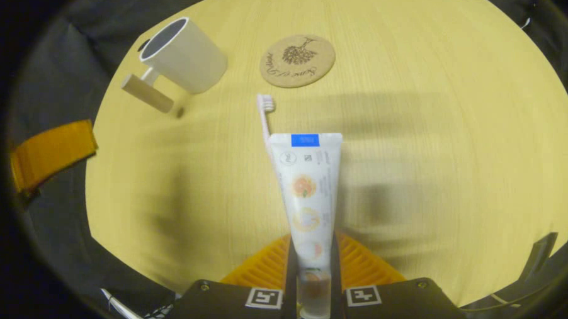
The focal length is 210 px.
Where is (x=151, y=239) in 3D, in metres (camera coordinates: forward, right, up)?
(0.276, -0.240, -0.159)

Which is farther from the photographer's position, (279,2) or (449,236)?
(279,2)

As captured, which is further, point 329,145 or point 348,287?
point 329,145

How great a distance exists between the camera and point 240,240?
21.6 cm

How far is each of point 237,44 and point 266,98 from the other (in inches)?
6.09

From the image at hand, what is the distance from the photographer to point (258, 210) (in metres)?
0.214

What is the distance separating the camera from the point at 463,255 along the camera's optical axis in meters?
0.124

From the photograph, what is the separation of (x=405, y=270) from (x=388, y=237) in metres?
0.049

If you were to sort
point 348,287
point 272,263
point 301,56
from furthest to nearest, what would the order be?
point 301,56 > point 272,263 > point 348,287

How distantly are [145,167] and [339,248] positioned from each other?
1.132ft

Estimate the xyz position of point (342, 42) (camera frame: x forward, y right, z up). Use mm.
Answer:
(218, 73, 177)

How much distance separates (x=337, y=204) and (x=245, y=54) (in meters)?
0.274

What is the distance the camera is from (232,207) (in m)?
0.226

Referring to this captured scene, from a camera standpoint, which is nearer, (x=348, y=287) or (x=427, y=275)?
(x=348, y=287)

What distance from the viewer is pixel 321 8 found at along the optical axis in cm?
24.6

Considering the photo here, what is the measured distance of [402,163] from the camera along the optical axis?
0.170 meters

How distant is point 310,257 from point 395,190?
10.9 cm

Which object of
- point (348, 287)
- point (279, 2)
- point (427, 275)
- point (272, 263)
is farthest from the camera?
point (279, 2)

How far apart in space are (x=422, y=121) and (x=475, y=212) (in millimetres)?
127

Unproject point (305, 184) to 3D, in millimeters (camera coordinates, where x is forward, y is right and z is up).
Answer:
(107, 11, -15)

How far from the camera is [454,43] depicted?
15.9 cm

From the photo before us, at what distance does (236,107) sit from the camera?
252 mm

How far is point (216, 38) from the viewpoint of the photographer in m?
0.313
